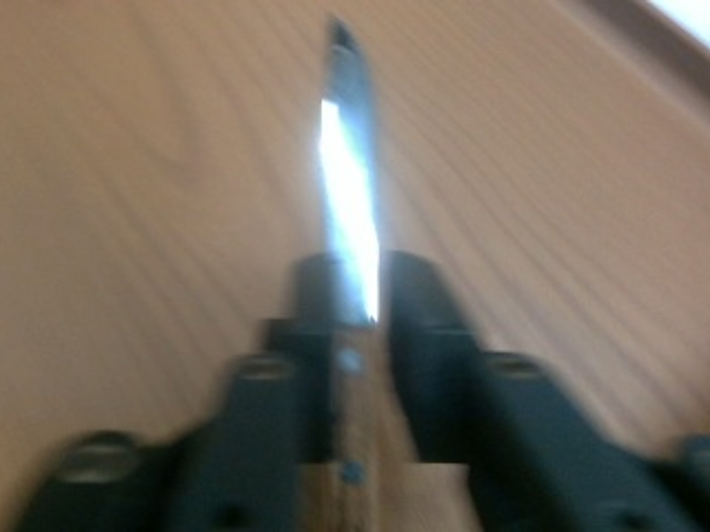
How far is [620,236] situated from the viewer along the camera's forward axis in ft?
0.474

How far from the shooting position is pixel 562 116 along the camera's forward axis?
0.509 ft

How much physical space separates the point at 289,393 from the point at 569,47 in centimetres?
15.2

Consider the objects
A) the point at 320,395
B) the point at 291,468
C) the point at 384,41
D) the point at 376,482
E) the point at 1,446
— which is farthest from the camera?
the point at 384,41

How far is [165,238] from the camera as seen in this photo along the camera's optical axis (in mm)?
148

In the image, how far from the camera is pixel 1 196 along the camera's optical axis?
155 millimetres

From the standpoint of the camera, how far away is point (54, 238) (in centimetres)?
15.0

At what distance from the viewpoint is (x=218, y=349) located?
5.45 inches

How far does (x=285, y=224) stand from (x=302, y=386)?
0.082 metres

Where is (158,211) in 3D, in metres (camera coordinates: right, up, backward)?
(-0.064, 0.018, -0.151)

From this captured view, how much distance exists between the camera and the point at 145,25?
0.562ft

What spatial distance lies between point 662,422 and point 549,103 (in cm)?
9.7

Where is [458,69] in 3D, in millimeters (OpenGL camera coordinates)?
(33, 64, -161)

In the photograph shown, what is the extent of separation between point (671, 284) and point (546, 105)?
0.211ft

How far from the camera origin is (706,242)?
0.471 ft

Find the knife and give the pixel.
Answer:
[349, 189]

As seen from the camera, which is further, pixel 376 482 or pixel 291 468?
pixel 376 482
